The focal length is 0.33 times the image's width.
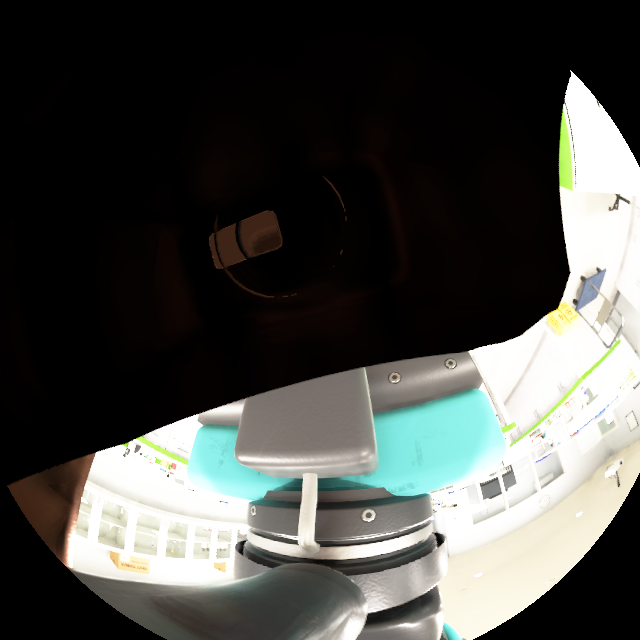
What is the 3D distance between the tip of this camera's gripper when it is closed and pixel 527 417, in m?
3.833

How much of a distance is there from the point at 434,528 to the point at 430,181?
25.600 feet

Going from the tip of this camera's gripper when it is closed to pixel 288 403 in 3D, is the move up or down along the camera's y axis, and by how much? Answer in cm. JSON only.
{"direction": "down", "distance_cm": 3.8}

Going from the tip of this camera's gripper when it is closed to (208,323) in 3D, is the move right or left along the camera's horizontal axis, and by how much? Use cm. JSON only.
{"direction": "left", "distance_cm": 4.4}

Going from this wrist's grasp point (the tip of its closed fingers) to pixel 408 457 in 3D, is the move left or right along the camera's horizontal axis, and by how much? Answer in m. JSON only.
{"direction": "right", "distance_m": 0.016}

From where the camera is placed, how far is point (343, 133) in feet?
0.113

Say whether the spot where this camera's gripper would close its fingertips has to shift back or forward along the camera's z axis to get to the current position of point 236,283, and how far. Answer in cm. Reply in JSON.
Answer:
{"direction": "back", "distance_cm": 9.4}

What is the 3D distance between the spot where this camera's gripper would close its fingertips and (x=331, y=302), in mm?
103

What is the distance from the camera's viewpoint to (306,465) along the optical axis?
3.5cm

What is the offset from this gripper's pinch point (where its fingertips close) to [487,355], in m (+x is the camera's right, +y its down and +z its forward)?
(1.733, 0.388, 1.564)

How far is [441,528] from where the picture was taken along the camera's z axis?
8.569 ft

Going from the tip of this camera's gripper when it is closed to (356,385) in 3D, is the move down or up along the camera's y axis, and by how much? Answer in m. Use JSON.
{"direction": "down", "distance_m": 0.033}

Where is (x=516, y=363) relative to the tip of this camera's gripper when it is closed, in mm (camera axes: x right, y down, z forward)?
(2531, 581, 1732)

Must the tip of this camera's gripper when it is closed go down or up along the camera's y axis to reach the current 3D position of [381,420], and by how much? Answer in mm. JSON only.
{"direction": "down", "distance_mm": 48}

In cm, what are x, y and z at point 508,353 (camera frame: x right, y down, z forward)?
(213.7, 38.0, 173.5)

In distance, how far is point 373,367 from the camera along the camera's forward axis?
0.072 meters

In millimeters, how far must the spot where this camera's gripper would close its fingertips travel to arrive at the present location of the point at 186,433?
2452

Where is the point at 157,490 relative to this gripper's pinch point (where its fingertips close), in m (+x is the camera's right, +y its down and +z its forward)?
(-1.958, 2.065, 1.271)

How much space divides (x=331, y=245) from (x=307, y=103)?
3.8cm
